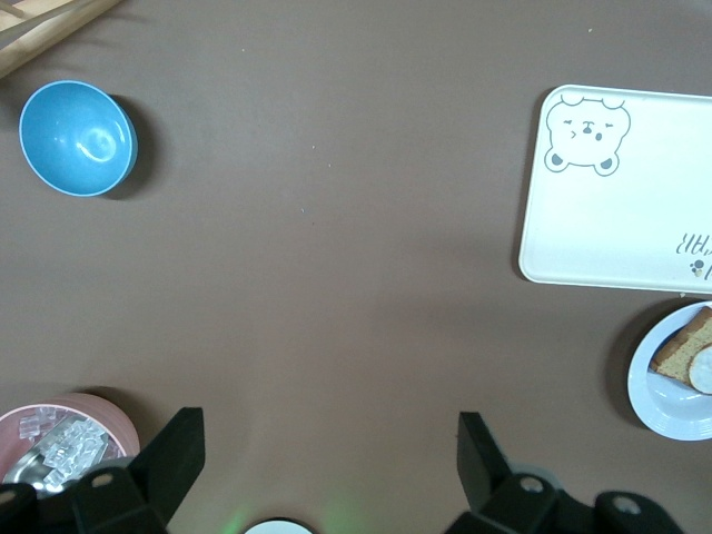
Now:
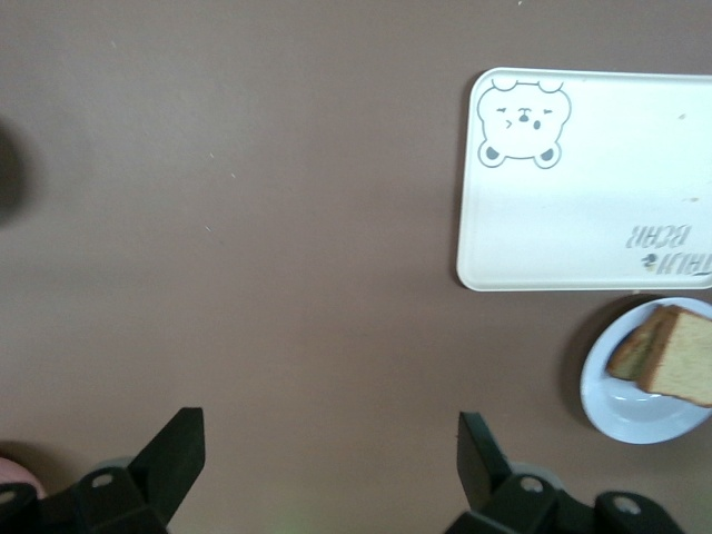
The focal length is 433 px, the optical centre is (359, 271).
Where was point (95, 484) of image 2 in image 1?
on the gripper
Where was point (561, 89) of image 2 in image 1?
[622, 106]
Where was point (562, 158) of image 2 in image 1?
[619, 167]
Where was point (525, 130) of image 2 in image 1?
[588, 141]
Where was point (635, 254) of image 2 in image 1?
[684, 259]
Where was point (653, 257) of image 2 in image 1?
[700, 263]
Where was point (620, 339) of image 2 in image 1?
[666, 338]
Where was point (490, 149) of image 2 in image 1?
[555, 156]
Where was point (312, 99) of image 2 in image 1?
[403, 104]
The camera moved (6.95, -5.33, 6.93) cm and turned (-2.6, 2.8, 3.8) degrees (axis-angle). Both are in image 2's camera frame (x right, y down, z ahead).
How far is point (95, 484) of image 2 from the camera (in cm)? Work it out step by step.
In image 1: it moves with the camera, so can't triangulate
Depth ~ 10.2 cm
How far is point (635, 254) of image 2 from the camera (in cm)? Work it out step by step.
In image 1: (684, 259)
Lens distortion: small
Corrected for the turn = (684, 259) rotated by (2.6, -2.8, -3.8) degrees = (651, 220)
Parallax in y = 220 - 254 = -34 px
Pixels from centre = 220 - 271 = -51 px
Depth = (focal length * move down - pixels from centre * move ahead) / parallax = (433 * (-5.33) - (-51) * 6.93) / (-34) = (-2307.89 - (-353.43)) / (-34) = -1954.46 / (-34) = 57.5 cm
